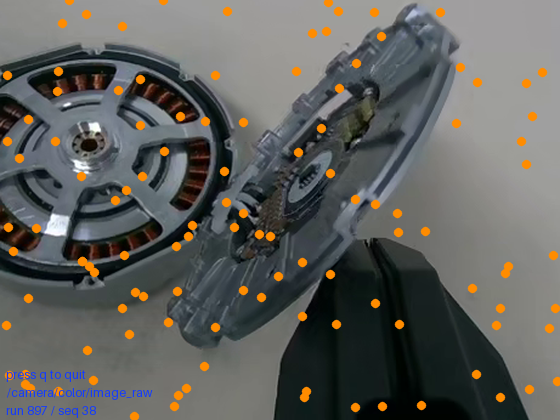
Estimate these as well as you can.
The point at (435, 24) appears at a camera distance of 9.3 centimeters.
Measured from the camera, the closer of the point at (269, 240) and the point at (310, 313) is the point at (310, 313).
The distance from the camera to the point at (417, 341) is 6.3 centimeters.
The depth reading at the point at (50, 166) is 15.8 centimeters.
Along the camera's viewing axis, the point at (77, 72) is 17.5 centimeters out.
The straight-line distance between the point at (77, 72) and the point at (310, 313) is 14.2 centimeters.
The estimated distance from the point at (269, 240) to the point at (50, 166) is 9.3 centimeters.
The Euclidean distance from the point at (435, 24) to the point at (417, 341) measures 6.4 centimeters.
